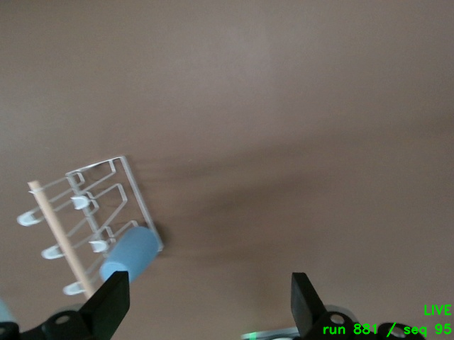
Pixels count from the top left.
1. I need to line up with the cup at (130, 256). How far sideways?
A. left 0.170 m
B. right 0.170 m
A.
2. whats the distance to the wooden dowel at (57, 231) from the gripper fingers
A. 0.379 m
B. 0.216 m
A.
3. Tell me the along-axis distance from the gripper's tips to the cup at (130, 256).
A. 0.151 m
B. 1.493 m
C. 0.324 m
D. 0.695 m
C.
